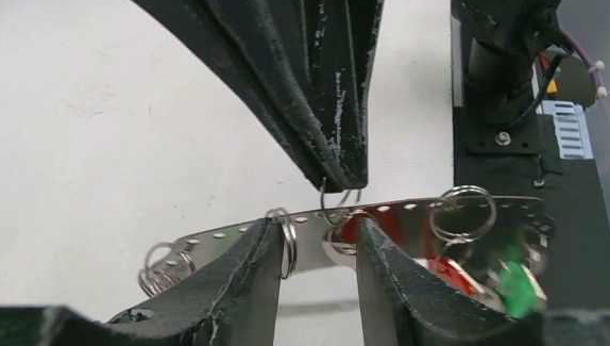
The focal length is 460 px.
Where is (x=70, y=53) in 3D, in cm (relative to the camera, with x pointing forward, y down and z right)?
(62.0, -15.8, -31.1)

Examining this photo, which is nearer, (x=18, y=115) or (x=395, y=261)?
(x=395, y=261)

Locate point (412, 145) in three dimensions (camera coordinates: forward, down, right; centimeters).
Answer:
(46.2, -2.8, 10.9)

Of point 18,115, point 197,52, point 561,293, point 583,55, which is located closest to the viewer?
point 197,52

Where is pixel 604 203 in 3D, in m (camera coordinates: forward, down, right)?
(0.399, 0.027, 0.267)

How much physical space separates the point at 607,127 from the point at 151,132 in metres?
0.478

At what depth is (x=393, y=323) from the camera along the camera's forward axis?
80 mm

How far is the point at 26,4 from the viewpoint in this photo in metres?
0.699

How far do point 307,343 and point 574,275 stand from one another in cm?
22.7

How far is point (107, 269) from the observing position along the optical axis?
0.444 meters

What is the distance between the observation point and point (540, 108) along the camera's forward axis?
0.466 meters

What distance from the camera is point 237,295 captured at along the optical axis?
0.288ft

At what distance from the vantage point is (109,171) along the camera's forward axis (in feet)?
1.656

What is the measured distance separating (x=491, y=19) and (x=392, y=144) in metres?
0.148

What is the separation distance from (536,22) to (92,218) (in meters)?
0.454

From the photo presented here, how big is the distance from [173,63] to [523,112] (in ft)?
1.344

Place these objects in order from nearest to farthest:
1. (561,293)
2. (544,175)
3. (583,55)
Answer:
(561,293) → (544,175) → (583,55)

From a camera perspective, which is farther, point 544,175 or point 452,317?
point 544,175

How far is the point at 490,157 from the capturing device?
0.441 m

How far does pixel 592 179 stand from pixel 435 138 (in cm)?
14.8

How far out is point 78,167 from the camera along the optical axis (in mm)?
515

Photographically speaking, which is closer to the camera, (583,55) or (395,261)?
(395,261)

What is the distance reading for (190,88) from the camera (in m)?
0.551
